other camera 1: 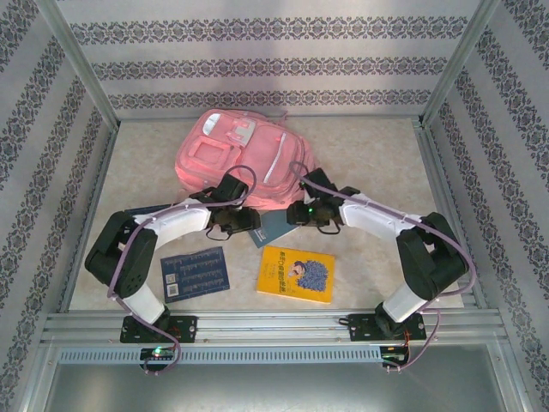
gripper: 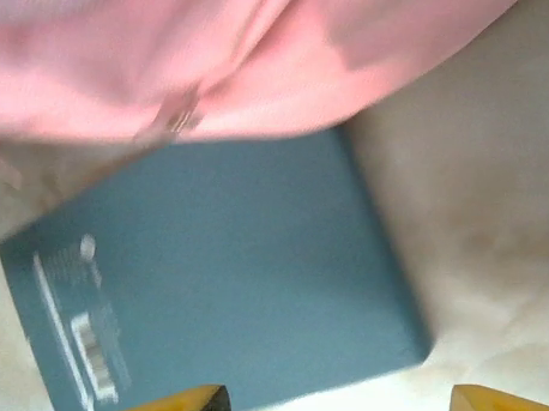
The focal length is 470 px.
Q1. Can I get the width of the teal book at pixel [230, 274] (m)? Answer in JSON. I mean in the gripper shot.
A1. {"answer_m": 0.088}

